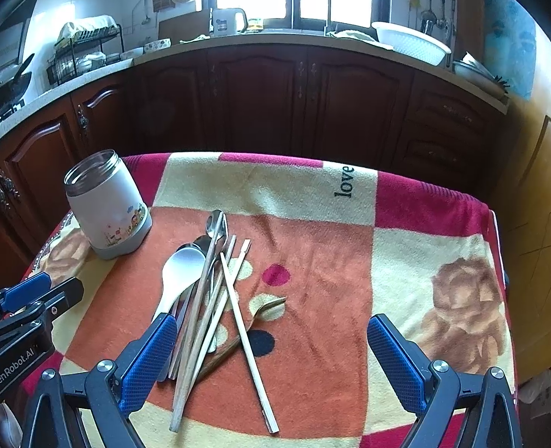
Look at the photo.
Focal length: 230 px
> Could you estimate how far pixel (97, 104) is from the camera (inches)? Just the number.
26.6
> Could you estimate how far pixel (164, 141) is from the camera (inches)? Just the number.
42.5
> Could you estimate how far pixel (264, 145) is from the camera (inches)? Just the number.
40.6
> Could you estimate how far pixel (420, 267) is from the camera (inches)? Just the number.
10.6
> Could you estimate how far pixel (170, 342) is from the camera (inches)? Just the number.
3.7
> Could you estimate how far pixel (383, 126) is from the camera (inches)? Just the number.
33.0
